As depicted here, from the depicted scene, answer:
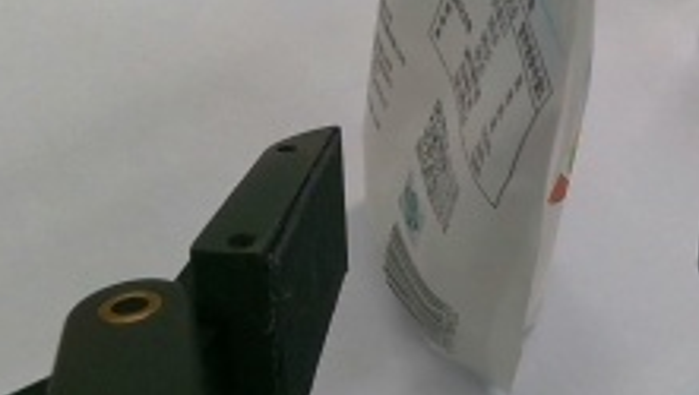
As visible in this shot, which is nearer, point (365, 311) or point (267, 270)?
point (267, 270)

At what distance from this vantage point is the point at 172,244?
194 millimetres

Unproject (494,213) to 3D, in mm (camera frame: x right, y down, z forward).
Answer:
(27, 3, 123)

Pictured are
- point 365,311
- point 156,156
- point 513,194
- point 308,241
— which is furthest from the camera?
point 156,156

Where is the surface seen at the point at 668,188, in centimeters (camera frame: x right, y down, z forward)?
(10.4, -0.3, 21.0)

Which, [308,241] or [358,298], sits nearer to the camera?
[308,241]

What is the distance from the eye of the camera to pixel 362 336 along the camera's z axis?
0.183m

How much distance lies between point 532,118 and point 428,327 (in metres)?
0.072

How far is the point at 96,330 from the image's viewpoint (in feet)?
0.235

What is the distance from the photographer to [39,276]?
0.189 meters

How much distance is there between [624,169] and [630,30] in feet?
0.213

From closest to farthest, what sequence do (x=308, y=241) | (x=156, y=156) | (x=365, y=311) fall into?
(x=308, y=241)
(x=365, y=311)
(x=156, y=156)

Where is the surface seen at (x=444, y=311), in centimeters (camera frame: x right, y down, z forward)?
(2.1, 2.5, 15.2)

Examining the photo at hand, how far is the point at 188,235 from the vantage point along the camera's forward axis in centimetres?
19.6

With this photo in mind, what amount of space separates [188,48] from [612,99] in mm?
142

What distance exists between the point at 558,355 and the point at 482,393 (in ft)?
0.079

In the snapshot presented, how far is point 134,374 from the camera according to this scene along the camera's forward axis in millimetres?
65

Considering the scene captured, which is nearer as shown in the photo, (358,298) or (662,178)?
(358,298)

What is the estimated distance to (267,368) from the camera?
0.078m

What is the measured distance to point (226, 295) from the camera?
0.251 ft

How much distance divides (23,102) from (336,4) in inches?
4.00

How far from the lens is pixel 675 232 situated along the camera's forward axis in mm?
202
